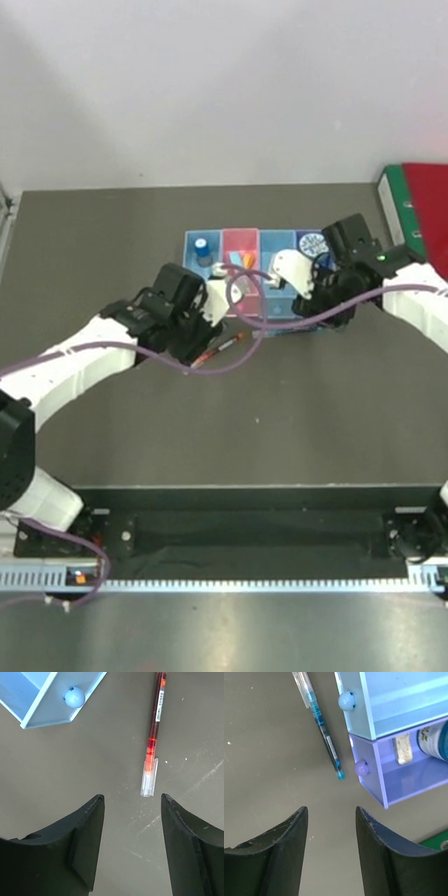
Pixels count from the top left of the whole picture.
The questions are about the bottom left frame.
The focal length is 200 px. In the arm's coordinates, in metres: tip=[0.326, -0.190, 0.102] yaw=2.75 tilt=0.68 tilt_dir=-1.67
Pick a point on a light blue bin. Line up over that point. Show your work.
Light blue bin: at (41, 699)
Spot straight below the gripper: (148, 775)
Gap right in the image ≈ -0.072 m
Gap up in the image ≈ 0.074 m
Image right, in the arm's axes = (cos(yaw), sin(yaw)) = (cos(2.75), sin(2.75)) = (-0.924, 0.382)
Image up, in the arm's axes = (-sin(yaw), cos(yaw)) = (-0.382, -0.924)
Move = gap right × image right + gap up × image up = -0.072 × (-0.924, 0.382) + 0.074 × (-0.382, -0.924) = (0.038, -0.096) m
New position = tip + move = (0.326, -0.190) + (0.038, -0.096) = (0.364, -0.286) m
Length of the move = √(0.038² + (-0.096)²) = 0.103 m
Lined up to begin with (within 0.02 m)? 0.103 ≥ 0.02, so no
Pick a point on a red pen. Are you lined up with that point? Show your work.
Red pen: at (154, 717)
Spot straight below the gripper: (148, 775)
Gap right in the image ≈ 0.007 m
Gap up in the image ≈ 0.062 m
Image right, in the arm's axes = (cos(yaw), sin(yaw)) = (cos(2.75), sin(2.75)) = (-0.924, 0.382)
Image up, in the arm's axes = (-sin(yaw), cos(yaw)) = (-0.382, -0.924)
Move = gap right × image right + gap up × image up = 0.007 × (-0.924, 0.382) + 0.062 × (-0.382, -0.924) = (-0.030, -0.055) m
New position = tip + move = (0.326, -0.190) + (-0.030, -0.055) = (0.296, -0.245) m
Length of the move = √((-0.030)² + (-0.055)²) = 0.063 m
Lined up (within 0.02 m)? 0.063 ≥ 0.02, so no
